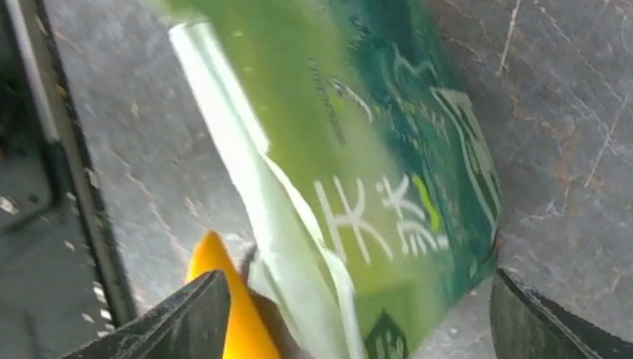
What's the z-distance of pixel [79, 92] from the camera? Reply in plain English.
I'd say 48.2 cm.
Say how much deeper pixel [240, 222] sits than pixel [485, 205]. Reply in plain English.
Pixel [240, 222] is 13.1 cm farther back.
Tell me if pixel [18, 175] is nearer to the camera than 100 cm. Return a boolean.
true
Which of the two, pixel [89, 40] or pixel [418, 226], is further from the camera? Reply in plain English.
Pixel [89, 40] lies farther out.
